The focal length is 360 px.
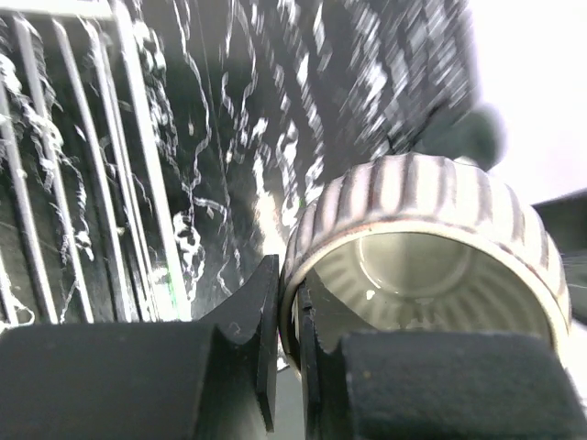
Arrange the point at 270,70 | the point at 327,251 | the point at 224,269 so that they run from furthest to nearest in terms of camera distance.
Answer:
the point at 270,70
the point at 224,269
the point at 327,251

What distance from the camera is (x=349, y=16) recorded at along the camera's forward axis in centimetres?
49.7

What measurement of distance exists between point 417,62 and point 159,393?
0.64 m

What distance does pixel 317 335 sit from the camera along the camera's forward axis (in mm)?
73

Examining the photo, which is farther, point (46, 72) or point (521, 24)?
point (521, 24)

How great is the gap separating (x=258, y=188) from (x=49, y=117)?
210 mm

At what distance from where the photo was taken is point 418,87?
0.57 metres

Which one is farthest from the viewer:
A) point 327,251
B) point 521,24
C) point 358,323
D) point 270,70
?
point 521,24

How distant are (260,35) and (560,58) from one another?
1.640 feet

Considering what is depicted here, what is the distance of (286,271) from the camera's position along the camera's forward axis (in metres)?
0.12

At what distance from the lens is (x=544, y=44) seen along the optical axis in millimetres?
590

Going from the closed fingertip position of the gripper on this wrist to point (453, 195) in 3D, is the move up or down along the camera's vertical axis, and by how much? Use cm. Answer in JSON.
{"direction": "up", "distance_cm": 2.7}

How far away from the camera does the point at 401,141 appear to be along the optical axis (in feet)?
1.79

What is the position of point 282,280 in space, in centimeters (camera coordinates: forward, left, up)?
(12.4, 0.4, -2.0)

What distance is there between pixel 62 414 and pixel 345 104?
501 mm

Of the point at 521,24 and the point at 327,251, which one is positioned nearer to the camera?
the point at 327,251

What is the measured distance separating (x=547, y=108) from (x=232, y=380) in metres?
0.74

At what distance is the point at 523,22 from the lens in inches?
23.95

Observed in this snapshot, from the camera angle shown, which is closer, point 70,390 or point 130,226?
point 70,390

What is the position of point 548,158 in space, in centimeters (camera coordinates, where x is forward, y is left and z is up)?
(61.6, -44.3, 11.4)

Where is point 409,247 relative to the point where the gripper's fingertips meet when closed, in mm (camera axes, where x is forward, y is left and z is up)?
(16, -55, 8)

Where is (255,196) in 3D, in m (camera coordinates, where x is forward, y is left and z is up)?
(0.416, 0.046, 0.031)

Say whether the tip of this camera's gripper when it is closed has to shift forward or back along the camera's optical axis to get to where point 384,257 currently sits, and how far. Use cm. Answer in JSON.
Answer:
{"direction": "forward", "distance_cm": 2.3}

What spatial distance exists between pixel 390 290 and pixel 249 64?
340mm

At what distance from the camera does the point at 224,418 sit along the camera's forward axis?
0.171 ft

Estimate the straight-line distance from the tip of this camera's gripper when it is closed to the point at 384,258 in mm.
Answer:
51

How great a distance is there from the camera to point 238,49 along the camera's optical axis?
408 mm
